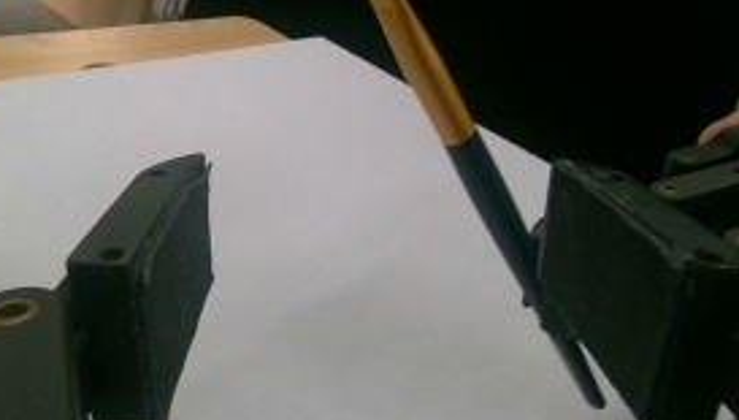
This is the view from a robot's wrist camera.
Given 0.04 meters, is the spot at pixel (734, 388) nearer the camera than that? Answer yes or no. no
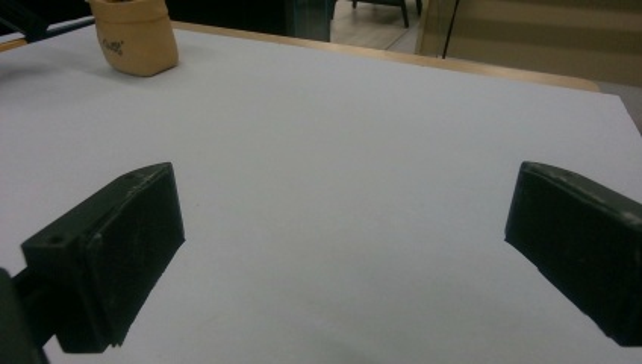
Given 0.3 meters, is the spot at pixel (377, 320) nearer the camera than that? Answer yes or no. yes
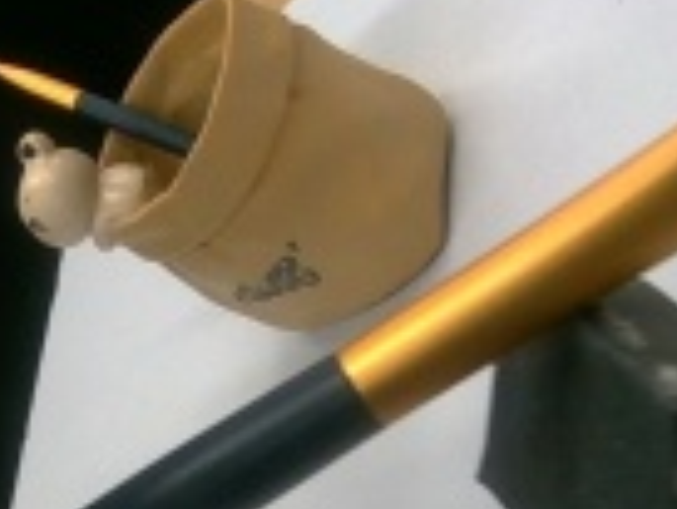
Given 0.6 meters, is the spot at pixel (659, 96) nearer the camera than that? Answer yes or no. yes
